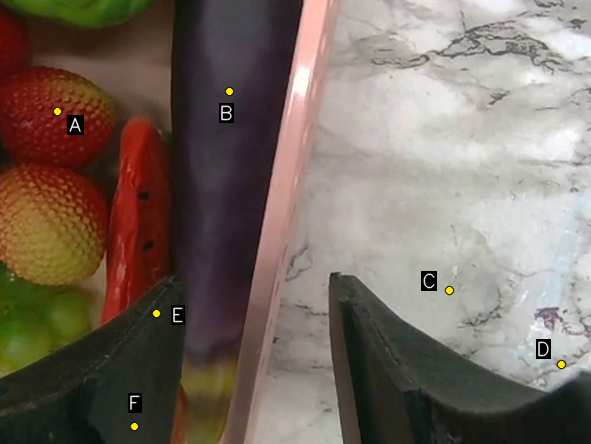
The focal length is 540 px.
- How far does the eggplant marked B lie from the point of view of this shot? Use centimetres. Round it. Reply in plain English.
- It's roughly 17 cm from the lens.
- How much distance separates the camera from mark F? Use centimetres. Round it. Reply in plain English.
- Maybe 10 cm.
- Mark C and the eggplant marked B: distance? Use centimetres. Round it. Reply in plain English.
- Roughly 12 cm.
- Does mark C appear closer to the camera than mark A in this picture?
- no
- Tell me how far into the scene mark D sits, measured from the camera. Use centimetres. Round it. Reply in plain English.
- It's roughly 21 cm from the lens.
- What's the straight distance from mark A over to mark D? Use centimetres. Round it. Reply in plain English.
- 20 cm
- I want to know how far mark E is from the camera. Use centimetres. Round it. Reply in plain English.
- Mark E sits about 11 cm away.
